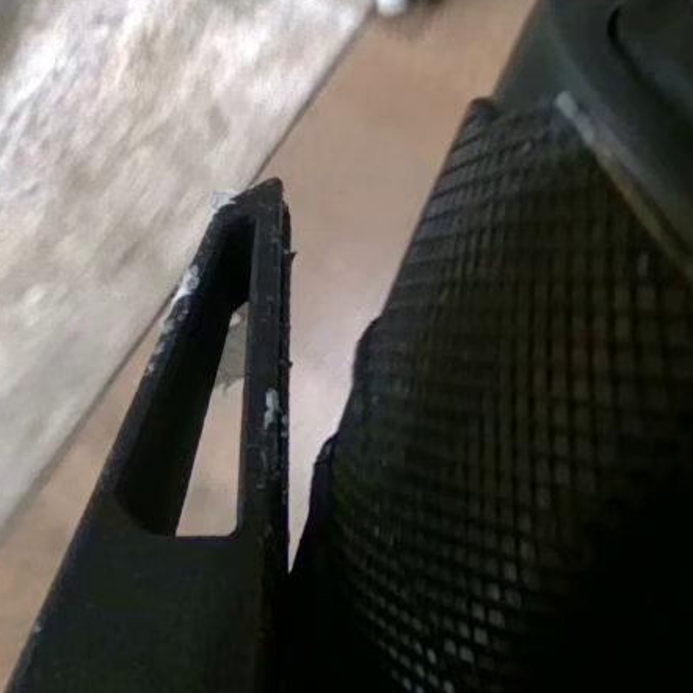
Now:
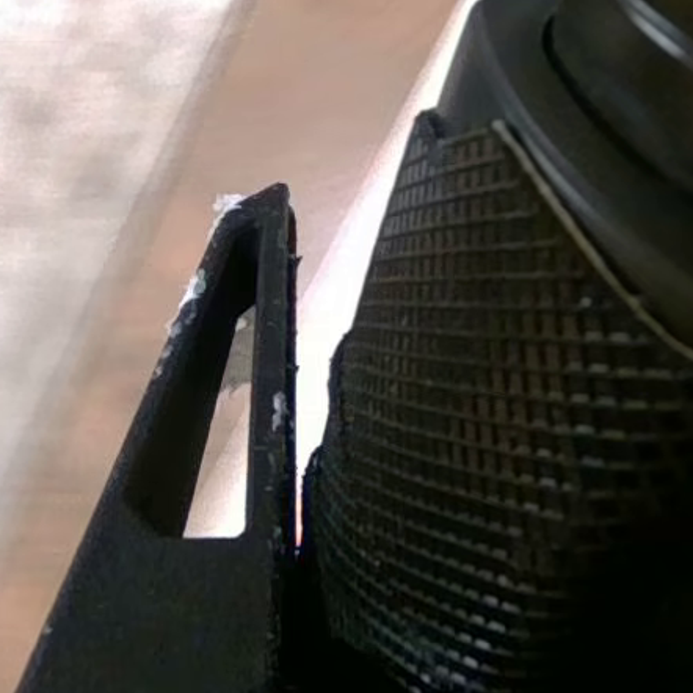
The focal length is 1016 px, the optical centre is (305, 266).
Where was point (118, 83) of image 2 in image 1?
[170, 164]
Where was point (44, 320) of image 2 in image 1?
[56, 378]
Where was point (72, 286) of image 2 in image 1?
[91, 349]
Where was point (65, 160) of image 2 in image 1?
[104, 228]
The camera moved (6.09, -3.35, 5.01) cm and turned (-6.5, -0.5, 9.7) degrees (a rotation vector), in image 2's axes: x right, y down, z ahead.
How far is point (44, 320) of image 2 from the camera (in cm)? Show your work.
Match in image 1: (56, 378)
Lens distortion: small
Corrected for the turn = (56, 378) rotated by (6.5, 0.5, -9.7) degrees = (80, 302)
Shift in x = 80 - 44 = 36 px
Pixels from centre = 80 - 305 = -225 px
Depth = (focal length * move right - pixels from centre * move ahead) / shift = (1016 * 6.09 - (-225) * 5.01) / 36 = (6187.44 - (-1127.25)) / 36 = 7314.69 / 36 = 203.2 cm
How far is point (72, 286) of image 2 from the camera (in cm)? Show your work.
Match in image 1: (91, 349)
Lens distortion: small
Corrected for the turn = (91, 349) rotated by (6.5, 0.5, -9.7) degrees = (108, 268)
Shift in x = 108 - 72 = 36 px
Pixels from centre = 108 - 305 = -197 px
Depth = (focal length * move right - pixels from centre * move ahead) / shift = (1016 * 6.09 - (-197) * 5.01) / 36 = (6187.44 - (-986.97)) / 36 = 7174.41 / 36 = 199.3 cm
